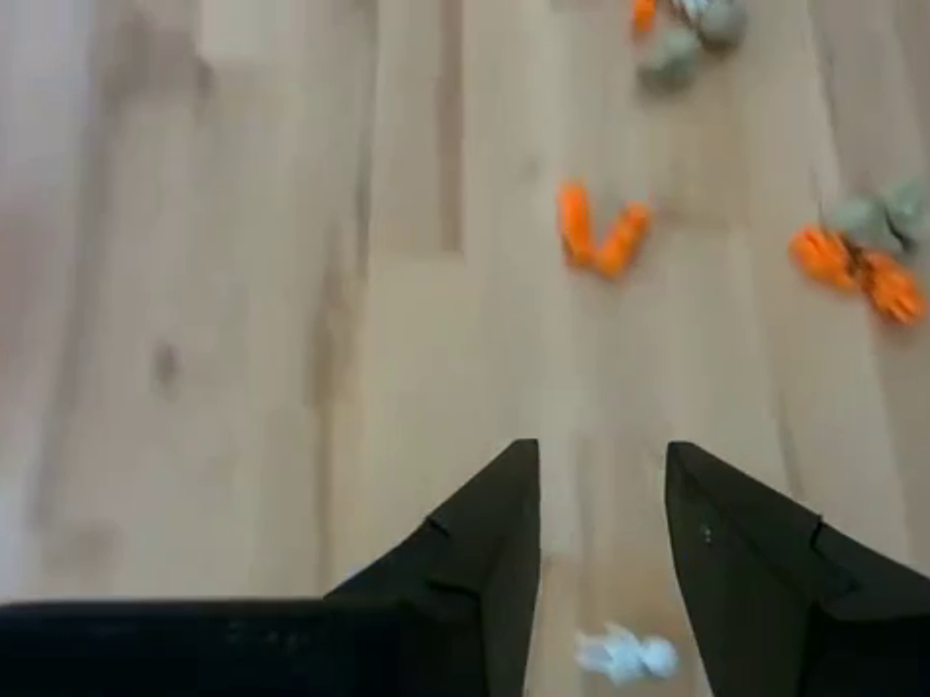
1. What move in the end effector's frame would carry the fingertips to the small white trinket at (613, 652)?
right: 14 mm, down: 124 mm, forward: 84 mm
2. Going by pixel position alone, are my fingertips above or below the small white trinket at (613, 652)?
above
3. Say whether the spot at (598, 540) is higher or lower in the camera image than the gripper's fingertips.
lower
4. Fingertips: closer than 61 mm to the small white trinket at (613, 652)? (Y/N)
N
